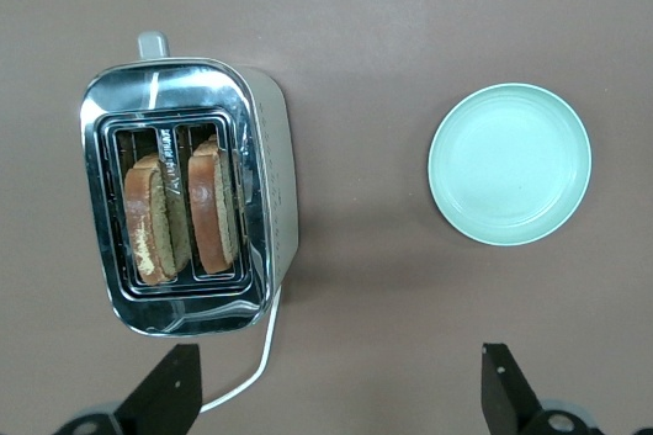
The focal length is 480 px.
Which is nearer to us in this shot, the pale green plate @ column 510, row 152 or the silver toaster @ column 160, row 105?
A. the silver toaster
B. the pale green plate
Answer: A
How wide does the pale green plate @ column 510, row 152 measure?
A. 110 millimetres
B. 197 millimetres
Answer: B
How much length does the bread slice @ column 210, row 192 have?
A. 230 millimetres
B. 112 millimetres
Answer: B
